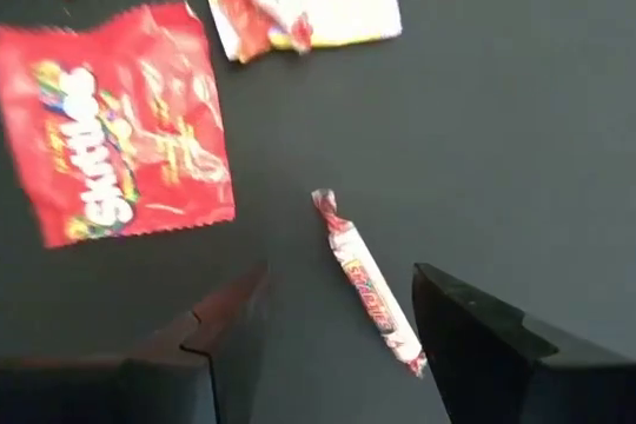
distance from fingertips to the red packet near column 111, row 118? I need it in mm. about 106 millimetres
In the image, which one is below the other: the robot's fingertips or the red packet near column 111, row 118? the robot's fingertips
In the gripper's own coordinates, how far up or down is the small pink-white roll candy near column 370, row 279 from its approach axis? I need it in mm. down by 22 millimetres
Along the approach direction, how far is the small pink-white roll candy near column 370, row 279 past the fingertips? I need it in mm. about 37 millimetres
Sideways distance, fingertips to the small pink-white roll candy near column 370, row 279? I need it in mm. right by 13 millimetres
